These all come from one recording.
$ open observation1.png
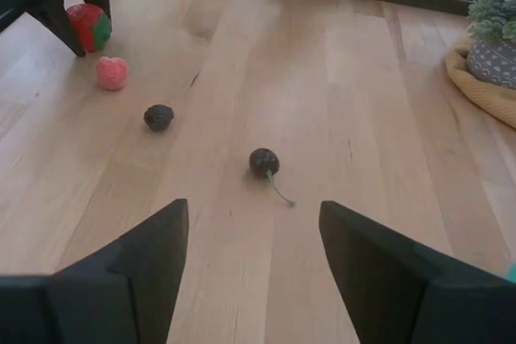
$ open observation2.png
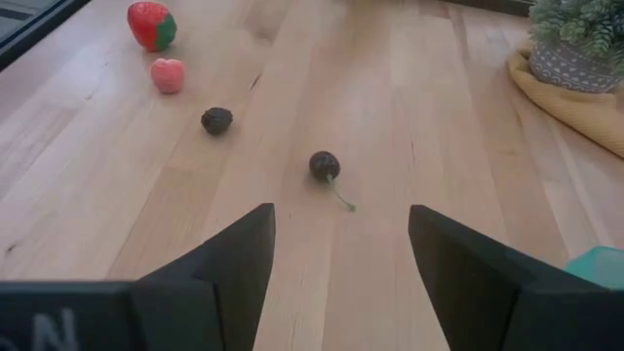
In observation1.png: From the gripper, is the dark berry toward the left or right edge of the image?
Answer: Left
